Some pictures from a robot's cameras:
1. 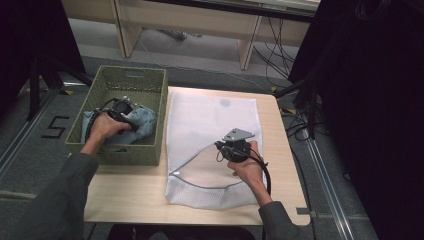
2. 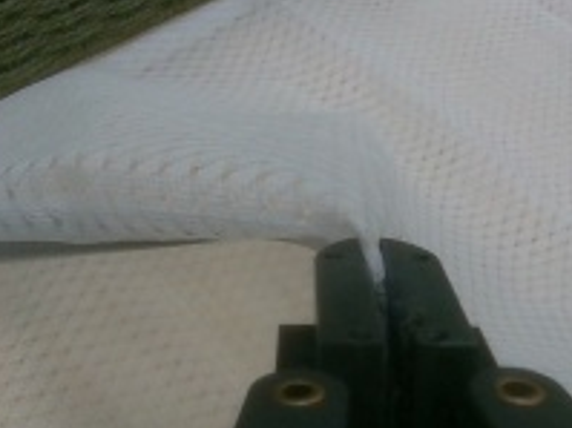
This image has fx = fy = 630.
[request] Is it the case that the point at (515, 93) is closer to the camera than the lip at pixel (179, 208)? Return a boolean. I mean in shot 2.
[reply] false
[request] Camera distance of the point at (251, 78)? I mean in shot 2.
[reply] about 28.0 centimetres
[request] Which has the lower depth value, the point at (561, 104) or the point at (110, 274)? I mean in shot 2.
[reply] the point at (110, 274)
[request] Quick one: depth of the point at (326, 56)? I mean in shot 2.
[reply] about 29.3 centimetres
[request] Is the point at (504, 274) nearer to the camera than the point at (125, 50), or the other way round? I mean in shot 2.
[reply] the point at (504, 274)
